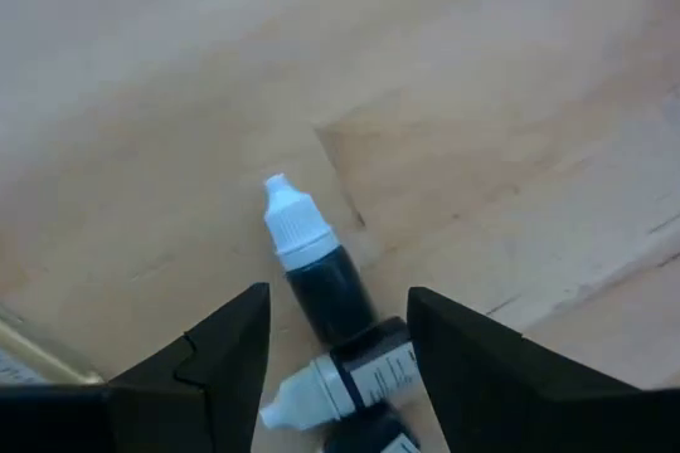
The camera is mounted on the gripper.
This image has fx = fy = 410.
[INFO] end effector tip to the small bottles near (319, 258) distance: 1.3 centimeters.
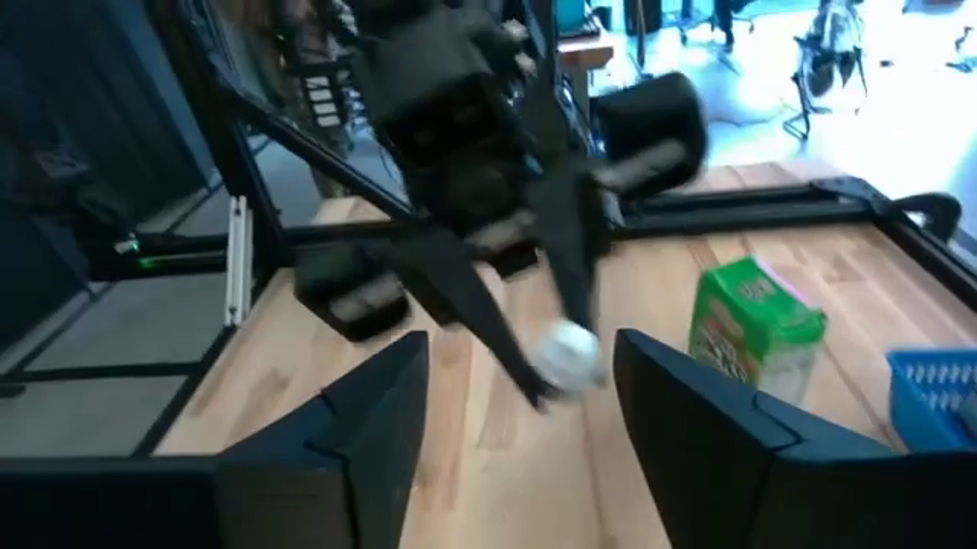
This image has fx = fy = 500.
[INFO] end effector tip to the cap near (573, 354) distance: 4.8 centimeters.
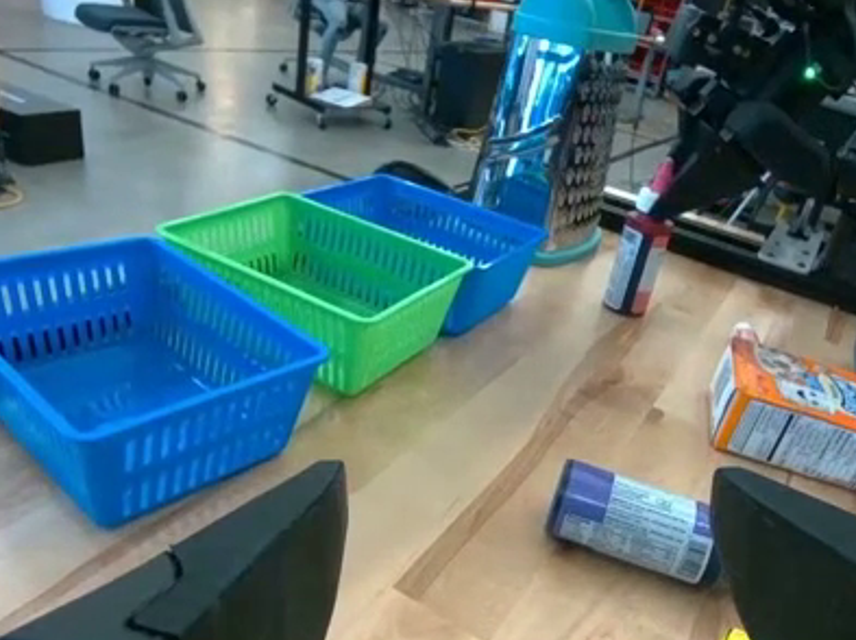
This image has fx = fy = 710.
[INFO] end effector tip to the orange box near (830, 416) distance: 38.9 centimeters.
